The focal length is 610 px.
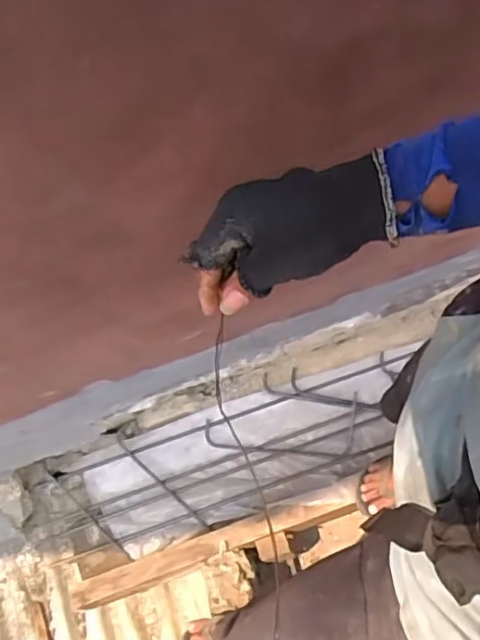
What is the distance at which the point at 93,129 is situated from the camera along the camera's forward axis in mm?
423

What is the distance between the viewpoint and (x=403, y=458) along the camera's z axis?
540mm

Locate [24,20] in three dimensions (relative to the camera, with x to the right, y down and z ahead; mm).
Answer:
(-110, -154, 336)

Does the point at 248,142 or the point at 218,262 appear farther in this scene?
the point at 248,142

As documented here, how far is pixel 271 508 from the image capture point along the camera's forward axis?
125.2cm

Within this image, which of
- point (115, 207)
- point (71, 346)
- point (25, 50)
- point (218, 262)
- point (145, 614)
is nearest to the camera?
point (25, 50)

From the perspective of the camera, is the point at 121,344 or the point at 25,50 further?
the point at 121,344

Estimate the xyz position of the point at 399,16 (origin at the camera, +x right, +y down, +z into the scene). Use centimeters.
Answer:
(11.0, -20.6, 42.4)

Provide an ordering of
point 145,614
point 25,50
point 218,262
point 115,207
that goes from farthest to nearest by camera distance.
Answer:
point 145,614 > point 115,207 > point 218,262 > point 25,50

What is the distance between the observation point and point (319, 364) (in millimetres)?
1392

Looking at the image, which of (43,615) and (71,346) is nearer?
(71,346)

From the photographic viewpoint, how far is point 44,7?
1.093 feet

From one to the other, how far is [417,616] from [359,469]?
0.855 meters

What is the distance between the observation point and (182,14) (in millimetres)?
368

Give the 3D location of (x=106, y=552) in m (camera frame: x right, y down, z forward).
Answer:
(-0.291, 0.514, 1.341)

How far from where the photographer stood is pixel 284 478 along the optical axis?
1349 millimetres

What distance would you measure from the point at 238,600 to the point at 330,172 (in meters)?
0.994

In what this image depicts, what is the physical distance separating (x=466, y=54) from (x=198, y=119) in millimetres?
222

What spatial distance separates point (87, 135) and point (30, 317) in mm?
298

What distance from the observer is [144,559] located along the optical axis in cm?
126.8

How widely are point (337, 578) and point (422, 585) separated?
12.0cm

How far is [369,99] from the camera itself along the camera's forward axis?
49.5 cm

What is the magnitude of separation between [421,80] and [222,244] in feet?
0.750
